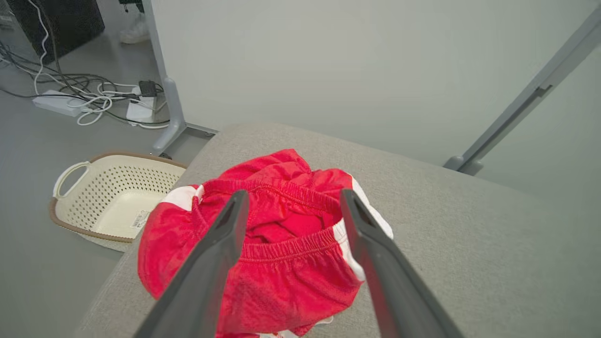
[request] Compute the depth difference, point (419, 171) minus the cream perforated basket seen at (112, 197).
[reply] About -21.4 centimeters
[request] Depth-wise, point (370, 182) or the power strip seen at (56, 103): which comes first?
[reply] Point (370, 182)
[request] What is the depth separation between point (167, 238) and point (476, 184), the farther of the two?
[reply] About 22.2 centimeters
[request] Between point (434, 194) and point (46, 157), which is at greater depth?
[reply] Point (46, 157)
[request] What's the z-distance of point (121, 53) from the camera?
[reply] About 132.0 centimeters
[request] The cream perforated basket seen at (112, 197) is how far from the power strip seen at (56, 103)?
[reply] About 66.8 centimeters
